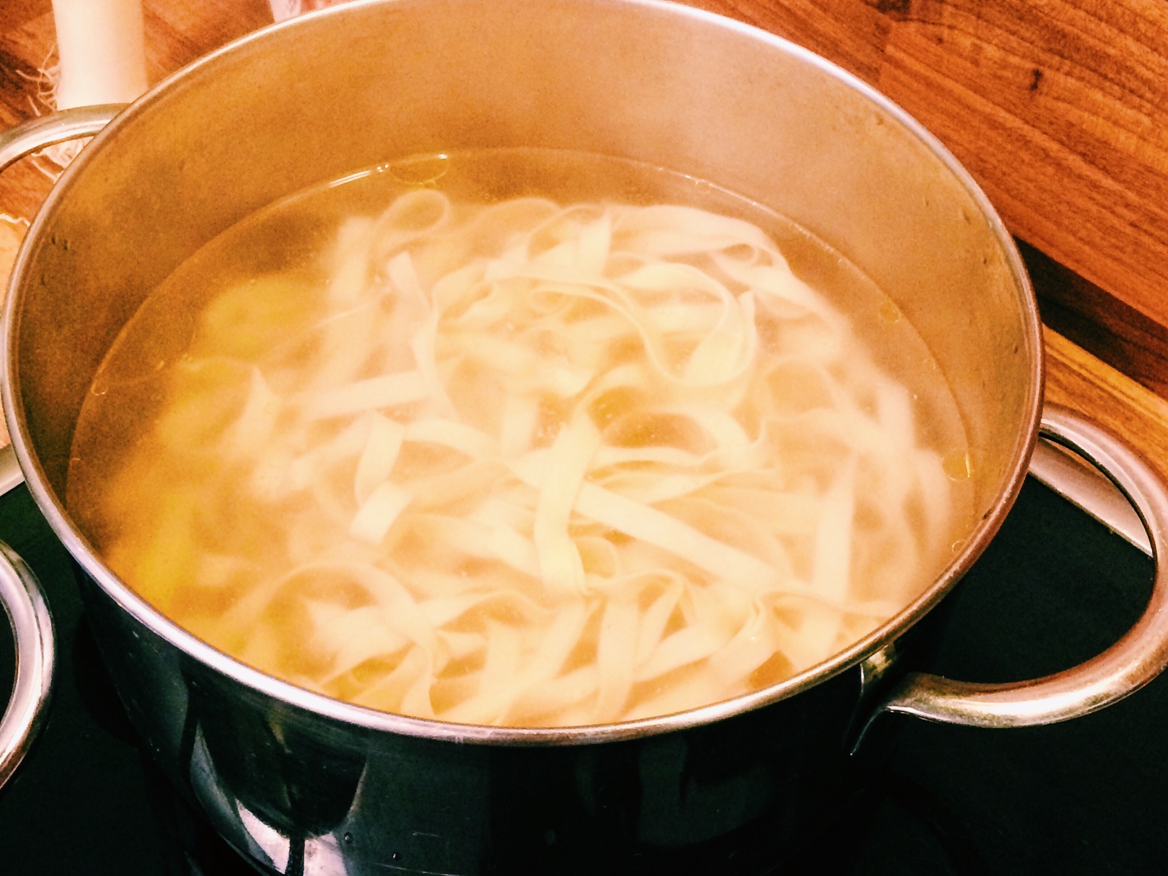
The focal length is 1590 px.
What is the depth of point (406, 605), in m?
0.349
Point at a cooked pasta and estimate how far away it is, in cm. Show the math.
Position in the image: (525, 466)
Edges: (77, 459), (961, 488)
Size in pixels = sqrt((961 - 77)^2 + (488 - 459)^2) = 884 px
Actual size: about 21.0 cm
Distance from the camera = focal length * actual size / size in pixels = 1590 * 21.0 / 884 = 37.8 cm
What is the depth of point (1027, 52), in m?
0.387
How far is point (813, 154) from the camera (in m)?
0.410
